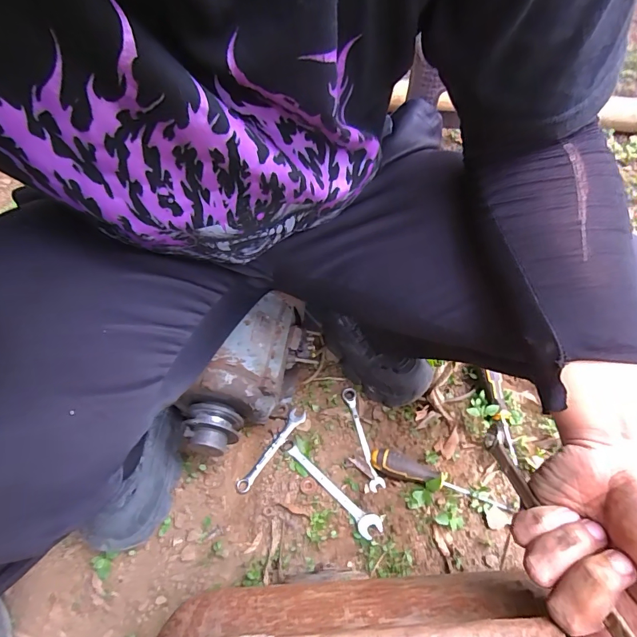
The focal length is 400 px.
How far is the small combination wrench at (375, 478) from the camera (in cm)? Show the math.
Edges: (347, 387), (378, 489)
Real span across the line of sight: about 16.0 cm
Apparent span = sqrt((378 - 347)^2 + (489 - 387)^2) = 107 px
Distance from the camera = focal length * real span / apparent span = 400 * 16.0 / 107 = 59.8 cm
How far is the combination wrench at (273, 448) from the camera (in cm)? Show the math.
Edges: (301, 411), (237, 492)
Real span across the line of sight: about 15.4 cm
Apparent span = sqrt((301 - 237)^2 + (492 - 411)^2) = 103 px
Distance from the camera = focal length * real span / apparent span = 400 * 15.4 / 103 = 59.8 cm
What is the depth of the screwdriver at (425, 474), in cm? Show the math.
Edges: (372, 451), (510, 512)
Real span across the line of sight: about 20.7 cm
Apparent span = sqrt((510 - 372)^2 + (512 - 451)^2) = 151 px
Distance from the camera = focal length * real span / apparent span = 400 * 20.7 / 151 = 54.8 cm
